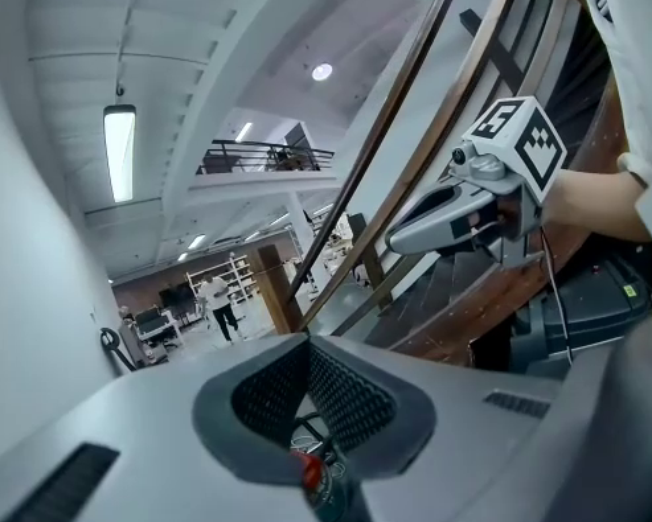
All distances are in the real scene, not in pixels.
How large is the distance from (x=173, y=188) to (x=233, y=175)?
4.474 ft

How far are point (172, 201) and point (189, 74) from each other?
69.67 inches

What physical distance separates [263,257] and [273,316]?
0.426m

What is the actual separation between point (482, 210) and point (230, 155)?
4.436m

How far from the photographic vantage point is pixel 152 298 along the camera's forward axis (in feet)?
15.285

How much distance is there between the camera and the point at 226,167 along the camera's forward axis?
320.2 centimetres

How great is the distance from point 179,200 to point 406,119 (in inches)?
116.53

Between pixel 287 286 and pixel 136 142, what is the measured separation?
5.968ft

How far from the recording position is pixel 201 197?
265.0 centimetres

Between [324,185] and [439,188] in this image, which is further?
[324,185]

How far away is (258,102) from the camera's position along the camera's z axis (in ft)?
12.834

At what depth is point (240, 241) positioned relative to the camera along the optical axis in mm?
5819

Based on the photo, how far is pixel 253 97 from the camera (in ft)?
12.077

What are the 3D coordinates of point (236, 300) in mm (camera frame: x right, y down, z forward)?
(-2706, 1251, 5700)

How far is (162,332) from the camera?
4.294m

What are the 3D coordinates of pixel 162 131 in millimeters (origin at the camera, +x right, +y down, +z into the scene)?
(-1414, -1109, 1186)

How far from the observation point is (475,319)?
730 millimetres

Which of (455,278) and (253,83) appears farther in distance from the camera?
(253,83)

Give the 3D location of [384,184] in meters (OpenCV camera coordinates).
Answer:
(0.668, -0.853, 2.126)

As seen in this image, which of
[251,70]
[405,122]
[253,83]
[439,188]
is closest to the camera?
[439,188]

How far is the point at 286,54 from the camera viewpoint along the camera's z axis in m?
2.939

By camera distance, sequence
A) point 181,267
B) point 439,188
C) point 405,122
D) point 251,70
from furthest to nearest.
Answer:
1. point 181,267
2. point 405,122
3. point 251,70
4. point 439,188
